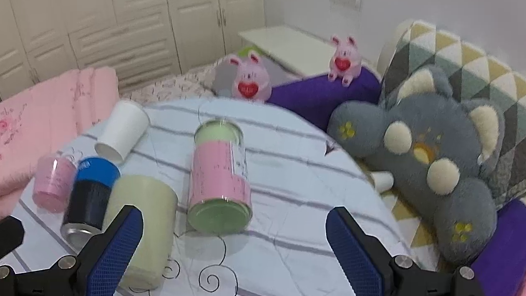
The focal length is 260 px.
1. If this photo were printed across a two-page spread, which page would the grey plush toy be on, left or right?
right
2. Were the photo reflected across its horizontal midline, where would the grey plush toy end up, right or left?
right
